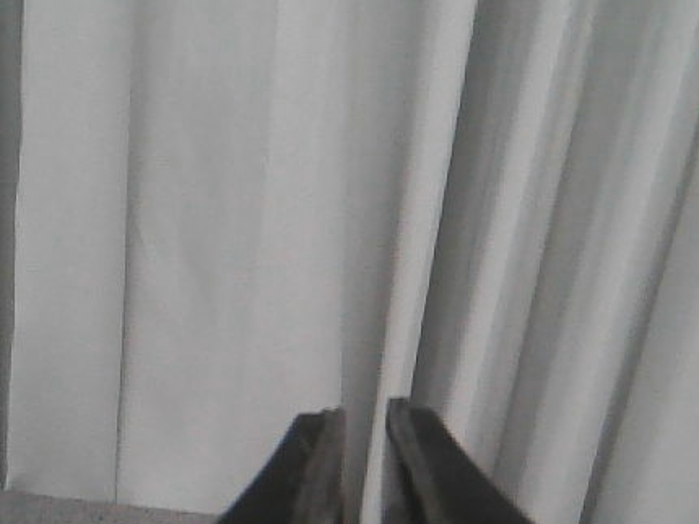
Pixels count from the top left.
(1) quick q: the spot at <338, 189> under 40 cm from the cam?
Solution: No
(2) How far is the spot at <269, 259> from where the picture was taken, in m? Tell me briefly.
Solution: The range from the camera to the spot at <269, 259> is 0.628 m.
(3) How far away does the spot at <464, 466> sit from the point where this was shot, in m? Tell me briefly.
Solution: Along the camera's viewing axis, the spot at <464, 466> is 0.097 m out.
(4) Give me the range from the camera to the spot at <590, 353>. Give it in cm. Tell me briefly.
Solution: Looking through the camera, the spot at <590, 353> is about 67.6 cm away.
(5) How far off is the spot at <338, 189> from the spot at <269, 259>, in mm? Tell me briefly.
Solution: The distance of the spot at <269, 259> from the spot at <338, 189> is about 78 mm.
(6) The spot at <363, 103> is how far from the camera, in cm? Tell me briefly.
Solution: Seen from the camera, the spot at <363, 103> lies at a depth of 62.5 cm.
